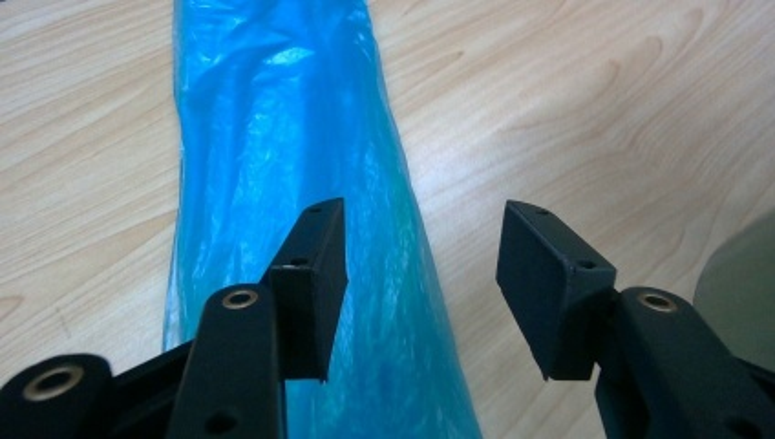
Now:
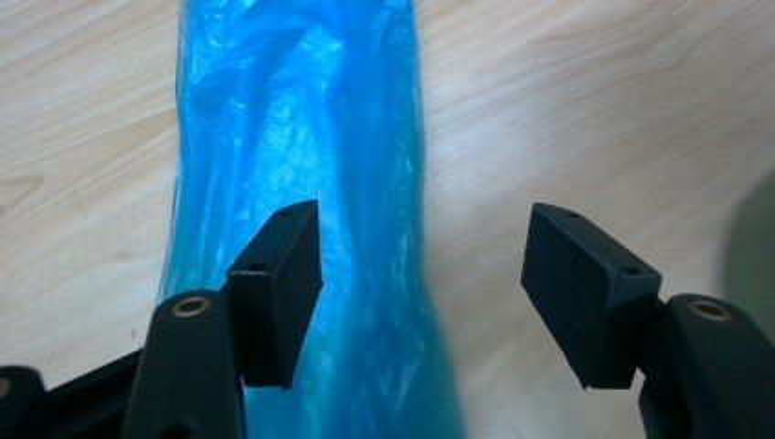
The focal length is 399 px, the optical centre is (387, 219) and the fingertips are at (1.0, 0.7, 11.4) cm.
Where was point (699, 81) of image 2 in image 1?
[649, 162]
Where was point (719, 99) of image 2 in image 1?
[668, 178]
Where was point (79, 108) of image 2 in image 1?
[62, 220]
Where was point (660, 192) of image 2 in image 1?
[630, 269]
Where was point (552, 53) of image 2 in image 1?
[519, 142]
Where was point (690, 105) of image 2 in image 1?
[645, 184]
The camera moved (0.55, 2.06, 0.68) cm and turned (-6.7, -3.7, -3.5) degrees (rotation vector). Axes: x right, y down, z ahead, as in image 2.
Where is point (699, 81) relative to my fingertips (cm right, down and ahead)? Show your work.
Match in image 1: (649, 162)
Lens distortion: small
With the camera's turn undone = (649, 162) rotated by (6.7, 3.7, 3.5) degrees = (699, 128)
Parallax in y = 128 − 81 = 47 px
Pixels from centre = 128 − 219 = -91 px
Depth = (focal length × move down − pixels from centre × move ahead) / parallax = (399 × 2.06 − (-91) × 0.68) / 47 = (821.94 − (-61.88)) / 47 = 883.82 / 47 = 18.8 cm
Right of the camera ≈ 14.9 cm
Down from the camera ≈ -6.6 cm
Offset = (right, down, depth) − fingertips = (14.9, -6.6, 18.8) − (1.0, 0.7, 11.4) = (13.9, -7.3, 7.4) cm
Would closing now pinch that exact spot? no
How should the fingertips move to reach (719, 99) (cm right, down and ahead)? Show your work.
Match in image 1: (668, 178)
Lens distortion: small
With the camera's turn undone = (668, 178) rotated by (6.7, 3.7, 3.5) degrees = (717, 146)
Parallax in y = 146 − 99 = 47 px
Pixels from centre = 146 − 219 = -73 px
Depth = (focal length × move down − pixels from centre × move ahead) / parallax = (399 × 2.06 − (-73) × 0.68) / 47 = (821.94 − (-49.64)) / 47 = 871.58 / 47 = 18.5 cm
Right of the camera ≈ 15.6 cm
Down from the camera ≈ -5.7 cm
Offset = (right, down, depth) − fingertips = (15.6, -5.7, 18.5) − (1.0, 0.7, 11.4) = (14.6, -6.4, 7.1) cm
Would closing now pinch that exact spot? no
